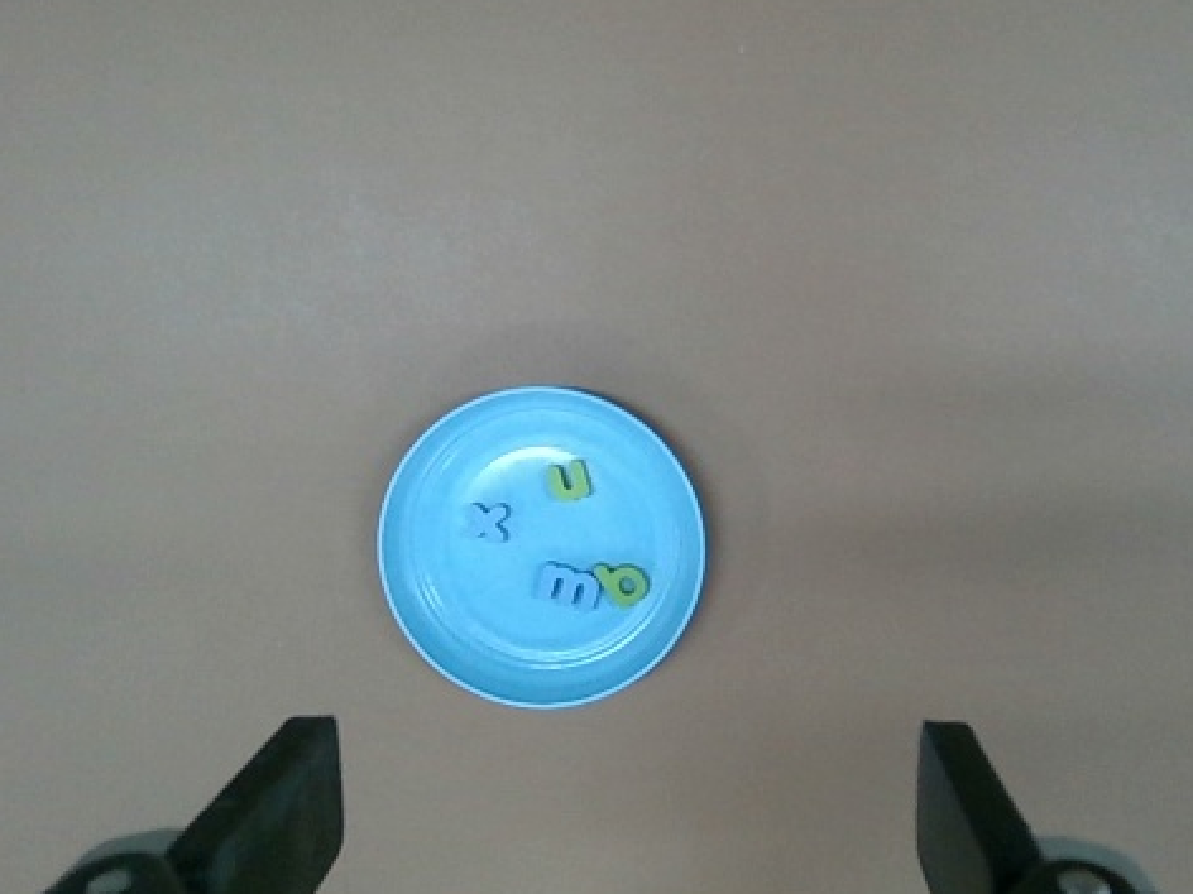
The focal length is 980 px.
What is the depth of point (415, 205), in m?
0.604
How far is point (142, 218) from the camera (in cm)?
60.4
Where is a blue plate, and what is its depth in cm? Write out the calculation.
Position in the image: (539, 521)
Edge pixels: (380, 546), (703, 546)
Apparent size = 703 - 380 = 323 px
Actual size ≈ 19.9 cm
Distance from the camera = focal length × actual size / apparent size = 980 × 19.9 / 323 = 60.4 cm
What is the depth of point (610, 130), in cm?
59.9
